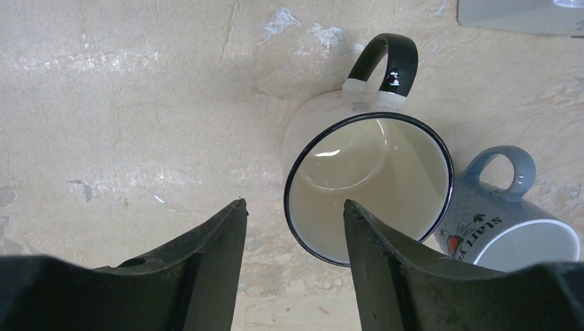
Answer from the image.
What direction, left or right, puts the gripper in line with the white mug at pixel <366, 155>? right
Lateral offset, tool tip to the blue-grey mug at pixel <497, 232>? right 11.7 centimeters
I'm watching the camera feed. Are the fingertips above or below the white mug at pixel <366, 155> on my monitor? below
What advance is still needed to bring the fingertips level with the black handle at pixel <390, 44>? approx. 5.5 centimeters
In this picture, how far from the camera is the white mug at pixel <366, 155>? approx. 23.7 centimeters
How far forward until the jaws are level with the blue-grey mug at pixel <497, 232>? approx. 0.7 centimeters
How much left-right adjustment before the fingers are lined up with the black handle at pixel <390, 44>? right 4.5 centimeters
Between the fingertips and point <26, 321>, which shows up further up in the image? the fingertips
